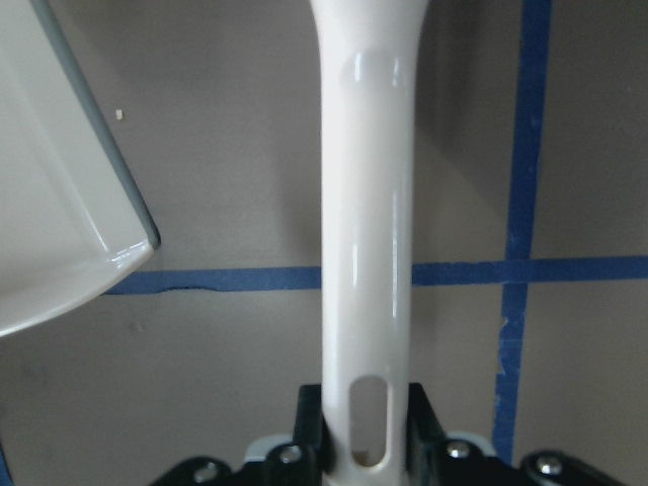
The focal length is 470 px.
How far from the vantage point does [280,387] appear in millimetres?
205

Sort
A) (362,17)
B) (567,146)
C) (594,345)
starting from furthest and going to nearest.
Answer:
(594,345) → (567,146) → (362,17)

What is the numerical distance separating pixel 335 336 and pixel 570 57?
12.7 cm

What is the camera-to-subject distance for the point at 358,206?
117 millimetres

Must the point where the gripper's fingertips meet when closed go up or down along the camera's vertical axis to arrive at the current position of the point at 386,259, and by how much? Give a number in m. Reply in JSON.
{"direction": "up", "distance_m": 0.054}

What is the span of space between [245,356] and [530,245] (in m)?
0.125

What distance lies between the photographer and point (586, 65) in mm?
163

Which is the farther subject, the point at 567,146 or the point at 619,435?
the point at 619,435

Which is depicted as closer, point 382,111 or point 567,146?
point 382,111

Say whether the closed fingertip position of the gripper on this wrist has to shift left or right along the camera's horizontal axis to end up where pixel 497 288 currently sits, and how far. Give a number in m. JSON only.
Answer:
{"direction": "right", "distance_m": 0.057}

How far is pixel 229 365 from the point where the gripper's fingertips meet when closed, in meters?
0.069

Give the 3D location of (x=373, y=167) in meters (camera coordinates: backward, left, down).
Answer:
(-0.116, -0.012, -0.019)

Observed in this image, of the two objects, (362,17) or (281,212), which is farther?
(281,212)

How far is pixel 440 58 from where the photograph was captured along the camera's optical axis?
16.4 centimetres

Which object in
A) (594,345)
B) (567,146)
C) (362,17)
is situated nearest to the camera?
(362,17)

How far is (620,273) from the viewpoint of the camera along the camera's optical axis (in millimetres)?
185

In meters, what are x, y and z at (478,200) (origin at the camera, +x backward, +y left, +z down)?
(-0.178, -0.058, -0.017)

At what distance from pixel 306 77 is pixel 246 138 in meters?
0.031

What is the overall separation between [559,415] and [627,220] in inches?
3.51

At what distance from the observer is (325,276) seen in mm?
128

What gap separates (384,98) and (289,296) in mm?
101

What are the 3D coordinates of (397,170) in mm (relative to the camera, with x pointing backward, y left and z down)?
(-117, -18, -18)

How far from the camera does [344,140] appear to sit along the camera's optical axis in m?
0.116

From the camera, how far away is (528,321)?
0.631 feet

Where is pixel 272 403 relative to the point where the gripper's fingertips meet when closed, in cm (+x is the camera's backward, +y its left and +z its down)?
(-4.7, 3.5, 1.3)

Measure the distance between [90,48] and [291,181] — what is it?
0.279ft

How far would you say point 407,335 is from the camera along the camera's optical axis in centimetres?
12.8
